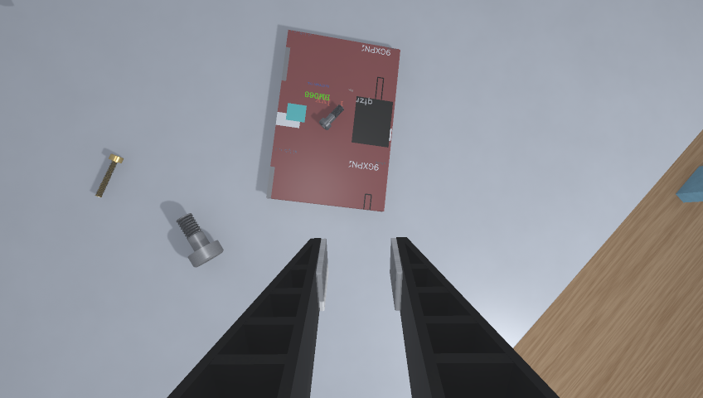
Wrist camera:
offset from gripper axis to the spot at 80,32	Left by 10.8 inches and up by 2.6 inches.
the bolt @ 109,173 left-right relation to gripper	Left.
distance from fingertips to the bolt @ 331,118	9.8 inches.
